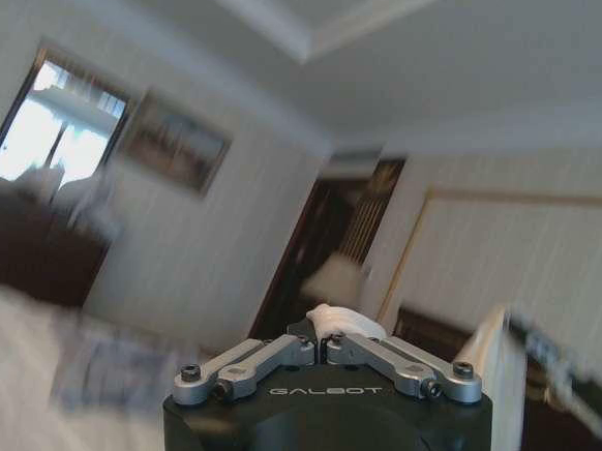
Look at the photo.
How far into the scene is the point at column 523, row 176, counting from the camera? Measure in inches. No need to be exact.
90
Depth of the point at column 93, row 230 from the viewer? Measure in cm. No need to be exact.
270
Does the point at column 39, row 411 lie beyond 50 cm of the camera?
yes
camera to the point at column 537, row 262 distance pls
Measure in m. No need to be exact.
2.02
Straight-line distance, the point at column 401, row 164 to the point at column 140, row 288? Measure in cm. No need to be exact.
234
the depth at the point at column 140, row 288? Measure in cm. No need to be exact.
336
